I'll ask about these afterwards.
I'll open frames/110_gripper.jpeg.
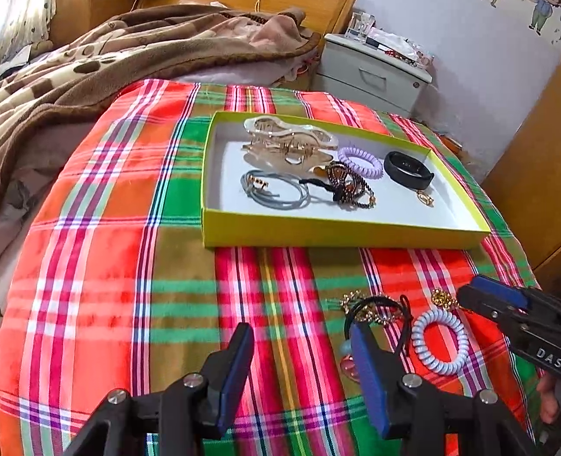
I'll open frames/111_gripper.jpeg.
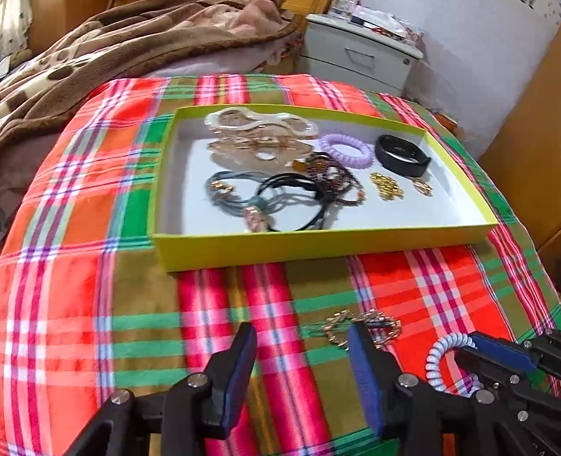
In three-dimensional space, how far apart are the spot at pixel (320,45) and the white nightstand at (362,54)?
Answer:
142 mm
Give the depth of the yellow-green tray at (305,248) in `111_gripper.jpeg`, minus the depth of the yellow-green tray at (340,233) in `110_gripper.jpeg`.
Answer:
-28 mm
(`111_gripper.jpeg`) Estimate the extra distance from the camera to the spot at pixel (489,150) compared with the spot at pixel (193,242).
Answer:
938 mm
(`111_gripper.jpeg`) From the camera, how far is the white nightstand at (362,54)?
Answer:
736 mm
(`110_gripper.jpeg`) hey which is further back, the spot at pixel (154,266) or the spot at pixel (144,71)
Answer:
the spot at pixel (144,71)
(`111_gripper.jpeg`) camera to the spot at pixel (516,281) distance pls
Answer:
195 mm
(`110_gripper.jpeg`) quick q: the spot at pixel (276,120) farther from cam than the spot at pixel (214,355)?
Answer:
yes
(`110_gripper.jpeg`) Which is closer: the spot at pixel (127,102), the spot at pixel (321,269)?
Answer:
the spot at pixel (321,269)
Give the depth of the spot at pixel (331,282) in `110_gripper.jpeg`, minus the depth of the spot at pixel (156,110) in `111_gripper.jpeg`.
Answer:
-82 mm
